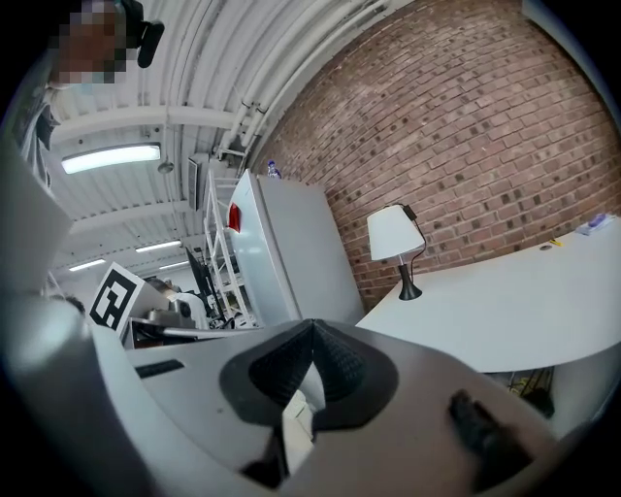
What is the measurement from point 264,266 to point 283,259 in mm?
105

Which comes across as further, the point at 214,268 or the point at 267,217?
the point at 214,268

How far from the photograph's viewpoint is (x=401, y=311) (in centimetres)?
45.4

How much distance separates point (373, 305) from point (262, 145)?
2.185 meters

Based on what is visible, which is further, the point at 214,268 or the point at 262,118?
the point at 214,268

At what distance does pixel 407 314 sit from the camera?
42.3cm

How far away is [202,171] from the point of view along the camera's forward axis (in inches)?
64.86

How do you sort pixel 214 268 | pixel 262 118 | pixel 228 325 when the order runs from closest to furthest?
pixel 228 325 → pixel 262 118 → pixel 214 268

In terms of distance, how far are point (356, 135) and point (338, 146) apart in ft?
0.523

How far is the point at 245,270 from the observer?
88.3 cm

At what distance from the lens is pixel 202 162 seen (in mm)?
1518

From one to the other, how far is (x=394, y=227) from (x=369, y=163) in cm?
57.4

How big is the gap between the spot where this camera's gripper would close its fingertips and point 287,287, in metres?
0.545

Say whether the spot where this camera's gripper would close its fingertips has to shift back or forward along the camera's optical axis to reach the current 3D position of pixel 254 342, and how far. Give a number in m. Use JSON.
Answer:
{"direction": "back", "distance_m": 0.040}

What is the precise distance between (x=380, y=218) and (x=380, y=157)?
524 millimetres

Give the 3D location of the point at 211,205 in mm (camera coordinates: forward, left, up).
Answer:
(1315, 1057, 435)

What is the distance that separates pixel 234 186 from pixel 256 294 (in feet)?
3.344

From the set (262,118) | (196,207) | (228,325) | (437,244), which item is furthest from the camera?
(196,207)

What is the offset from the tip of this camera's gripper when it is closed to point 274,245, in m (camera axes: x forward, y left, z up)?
(0.535, 0.164, 0.061)

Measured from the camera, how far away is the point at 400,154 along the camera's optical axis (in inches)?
26.48

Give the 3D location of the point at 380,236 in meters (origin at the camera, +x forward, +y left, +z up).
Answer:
(0.508, -0.253, 0.039)

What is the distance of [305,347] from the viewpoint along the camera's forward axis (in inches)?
3.61

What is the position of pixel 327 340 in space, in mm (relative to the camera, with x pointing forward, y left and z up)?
(84, -10, -60)

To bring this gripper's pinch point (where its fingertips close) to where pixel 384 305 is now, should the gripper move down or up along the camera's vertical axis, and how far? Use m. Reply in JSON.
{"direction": "down", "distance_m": 0.194}

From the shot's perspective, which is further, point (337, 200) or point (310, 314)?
point (337, 200)

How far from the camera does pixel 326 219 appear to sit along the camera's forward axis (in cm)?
95.9

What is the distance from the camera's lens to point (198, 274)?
179.0 centimetres
